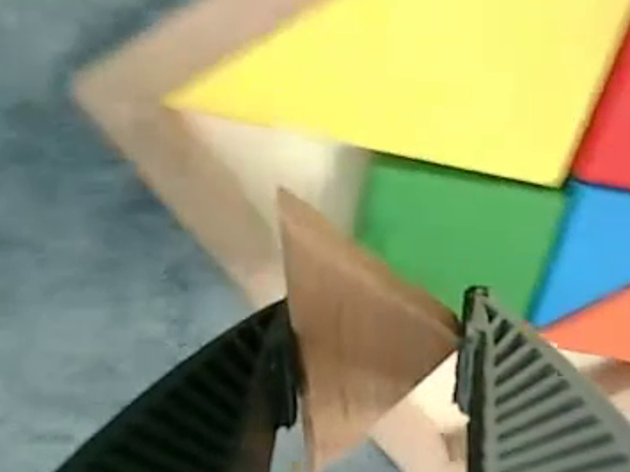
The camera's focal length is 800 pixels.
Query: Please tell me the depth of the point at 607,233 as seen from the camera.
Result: 14.2 centimetres.
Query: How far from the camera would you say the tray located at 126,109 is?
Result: 13.8 centimetres.
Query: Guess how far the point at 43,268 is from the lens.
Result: 16.7 centimetres.
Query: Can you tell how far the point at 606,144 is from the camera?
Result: 13.2 centimetres.
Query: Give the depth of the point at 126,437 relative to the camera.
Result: 9.6 centimetres.
